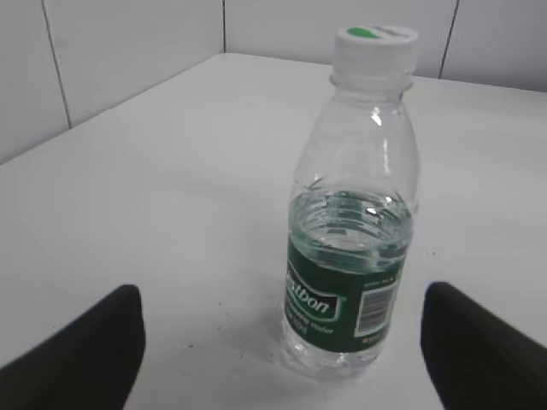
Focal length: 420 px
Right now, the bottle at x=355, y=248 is ten centimetres from the gripper tips.
